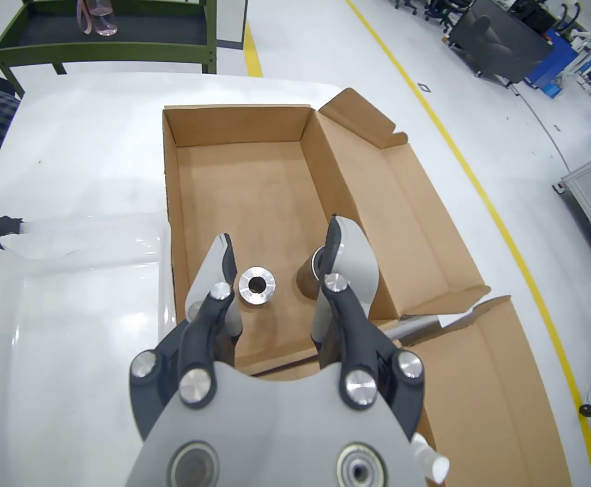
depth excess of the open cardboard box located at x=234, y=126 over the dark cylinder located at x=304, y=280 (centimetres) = 6.6
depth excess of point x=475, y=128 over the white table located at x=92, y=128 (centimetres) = 156.4
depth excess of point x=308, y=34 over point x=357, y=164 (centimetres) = 151.0
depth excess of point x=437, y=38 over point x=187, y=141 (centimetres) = 247.1
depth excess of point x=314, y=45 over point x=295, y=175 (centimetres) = 142.1
